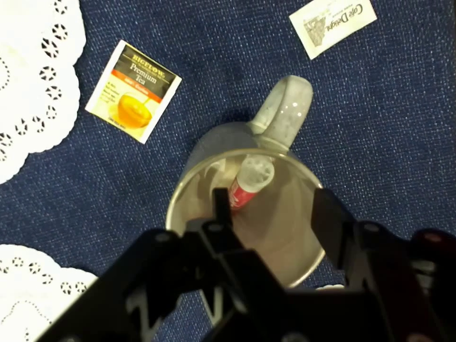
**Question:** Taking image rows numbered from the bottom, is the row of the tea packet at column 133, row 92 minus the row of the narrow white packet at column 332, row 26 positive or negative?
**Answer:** negative

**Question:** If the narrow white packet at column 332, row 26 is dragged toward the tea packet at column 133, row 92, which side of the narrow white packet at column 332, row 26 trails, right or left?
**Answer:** right

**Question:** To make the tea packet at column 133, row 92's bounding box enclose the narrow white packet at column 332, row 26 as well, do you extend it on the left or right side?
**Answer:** right

